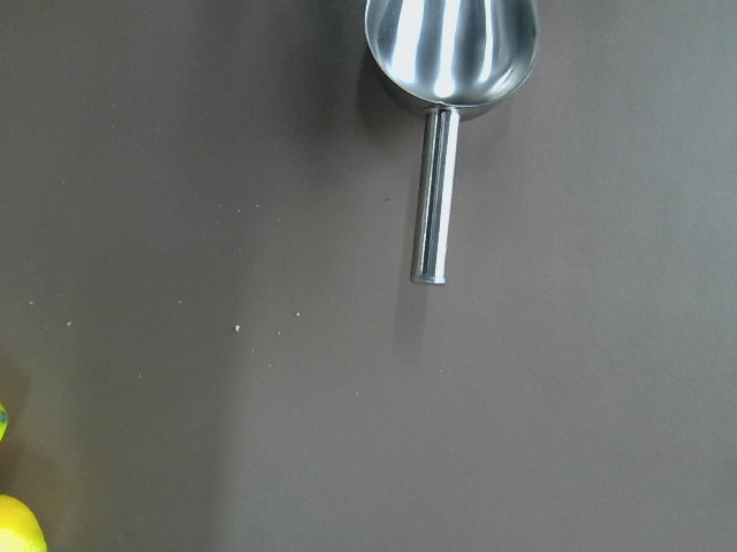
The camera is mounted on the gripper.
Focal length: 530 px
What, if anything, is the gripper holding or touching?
No gripper is visible in the photo, and nothing can be seen being held.

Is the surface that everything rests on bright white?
No, the surface is a dark greyish brown.

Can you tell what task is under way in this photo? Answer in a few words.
Unclear, possibly picking up objects

Determine the distance from pixel (313, 194) to the metal scoop at (451, 46).
0.119 meters.

I'm wondering how far pixel (430, 381) is from pixel (328, 196).
0.131 meters.

